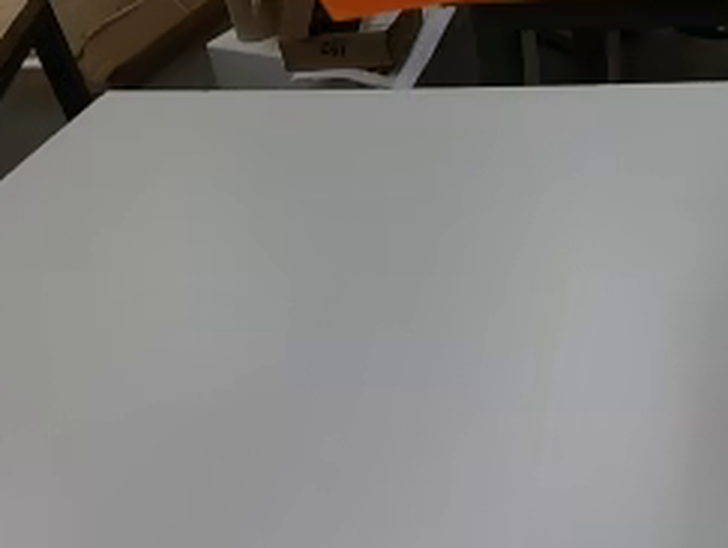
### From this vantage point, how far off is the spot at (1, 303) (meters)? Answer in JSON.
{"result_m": 0.587}

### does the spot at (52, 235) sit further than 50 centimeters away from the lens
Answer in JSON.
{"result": true}

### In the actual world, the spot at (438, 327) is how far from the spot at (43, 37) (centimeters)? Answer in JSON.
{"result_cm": 120.5}

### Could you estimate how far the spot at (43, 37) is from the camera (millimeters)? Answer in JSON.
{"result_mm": 1468}

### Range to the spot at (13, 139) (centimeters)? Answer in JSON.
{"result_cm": 275.7}

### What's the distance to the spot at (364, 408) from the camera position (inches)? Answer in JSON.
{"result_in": 17.5}

